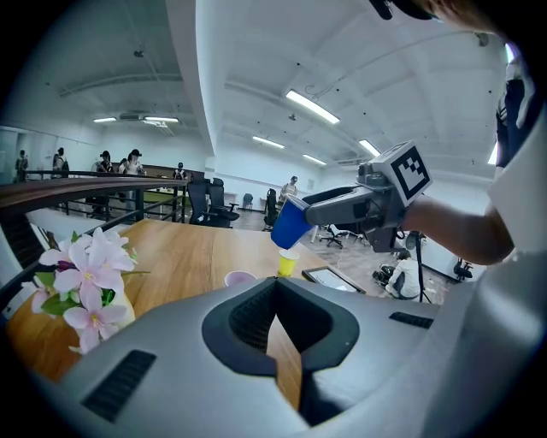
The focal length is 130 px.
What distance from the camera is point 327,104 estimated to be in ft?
8.45

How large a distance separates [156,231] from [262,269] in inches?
21.77

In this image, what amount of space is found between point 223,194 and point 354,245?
4160 mm

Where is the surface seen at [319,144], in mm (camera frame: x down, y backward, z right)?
(-2994, -4737, 1858)

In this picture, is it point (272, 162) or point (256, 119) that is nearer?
point (256, 119)

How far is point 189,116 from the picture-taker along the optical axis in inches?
129.16

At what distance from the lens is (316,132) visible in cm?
391.7

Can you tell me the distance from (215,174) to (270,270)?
560.4 centimetres

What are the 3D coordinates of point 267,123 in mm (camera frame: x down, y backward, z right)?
(-3242, -3908, -209)

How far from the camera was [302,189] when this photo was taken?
20.915 feet

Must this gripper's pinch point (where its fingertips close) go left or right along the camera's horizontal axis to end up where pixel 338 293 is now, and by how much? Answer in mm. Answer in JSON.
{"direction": "right", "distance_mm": 30}

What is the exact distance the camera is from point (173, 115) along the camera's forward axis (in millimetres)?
3040

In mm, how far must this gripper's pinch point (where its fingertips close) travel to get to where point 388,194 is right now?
162

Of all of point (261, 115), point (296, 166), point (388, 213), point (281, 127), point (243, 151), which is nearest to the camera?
point (388, 213)

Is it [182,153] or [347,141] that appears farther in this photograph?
[182,153]

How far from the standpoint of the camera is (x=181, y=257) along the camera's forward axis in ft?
1.29

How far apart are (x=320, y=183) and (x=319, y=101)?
4393 millimetres

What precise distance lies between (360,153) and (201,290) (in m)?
6.09

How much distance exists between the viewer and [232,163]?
518.7cm

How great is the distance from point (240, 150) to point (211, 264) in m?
5.80

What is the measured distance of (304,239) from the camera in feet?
11.39

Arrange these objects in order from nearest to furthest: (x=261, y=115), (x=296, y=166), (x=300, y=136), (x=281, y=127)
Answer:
(x=261, y=115), (x=281, y=127), (x=300, y=136), (x=296, y=166)

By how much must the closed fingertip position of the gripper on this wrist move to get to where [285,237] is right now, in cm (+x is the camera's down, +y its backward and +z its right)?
(-2.1, -9.2, 1.0)

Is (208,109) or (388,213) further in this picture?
(208,109)

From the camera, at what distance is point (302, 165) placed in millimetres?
6159

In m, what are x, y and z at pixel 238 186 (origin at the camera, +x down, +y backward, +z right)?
(-1.320, -5.482, -1.541)

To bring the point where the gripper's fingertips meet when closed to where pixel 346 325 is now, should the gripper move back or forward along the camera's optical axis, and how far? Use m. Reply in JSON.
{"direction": "back", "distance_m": 0.071}
